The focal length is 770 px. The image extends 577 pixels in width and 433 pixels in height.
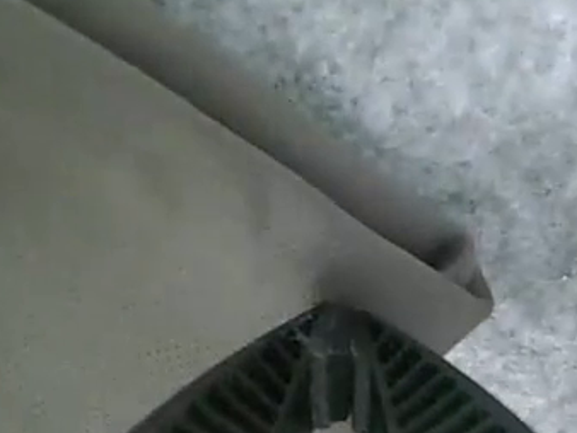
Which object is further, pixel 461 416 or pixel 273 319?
pixel 273 319

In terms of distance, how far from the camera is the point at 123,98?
0.425ft

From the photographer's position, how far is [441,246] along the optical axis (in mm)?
136

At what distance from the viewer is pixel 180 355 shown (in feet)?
0.487

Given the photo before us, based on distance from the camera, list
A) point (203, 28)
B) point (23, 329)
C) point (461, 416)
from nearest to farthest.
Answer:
point (461, 416) < point (203, 28) < point (23, 329)

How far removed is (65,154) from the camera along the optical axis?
135 mm

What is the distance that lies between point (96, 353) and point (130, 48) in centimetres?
5.8

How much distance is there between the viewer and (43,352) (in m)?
0.151

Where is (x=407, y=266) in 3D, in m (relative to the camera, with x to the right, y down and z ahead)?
(0.021, 0.009, 0.134)

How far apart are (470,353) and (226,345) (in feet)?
0.152

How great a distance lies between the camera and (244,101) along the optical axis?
12.9 cm

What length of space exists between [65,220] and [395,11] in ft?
0.219

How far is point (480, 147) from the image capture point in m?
0.131

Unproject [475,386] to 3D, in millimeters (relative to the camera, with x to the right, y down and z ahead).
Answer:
(26, 24, 107)

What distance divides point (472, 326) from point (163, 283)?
0.187ft

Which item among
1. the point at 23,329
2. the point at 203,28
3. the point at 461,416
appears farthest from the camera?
the point at 23,329

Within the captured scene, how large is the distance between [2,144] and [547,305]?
99 mm

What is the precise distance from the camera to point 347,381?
0.403 ft

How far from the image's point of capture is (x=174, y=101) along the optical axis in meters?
0.129

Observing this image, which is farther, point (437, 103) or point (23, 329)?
point (23, 329)

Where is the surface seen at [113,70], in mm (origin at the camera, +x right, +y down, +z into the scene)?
(-28, -23, 128)

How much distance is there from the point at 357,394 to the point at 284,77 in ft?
0.176
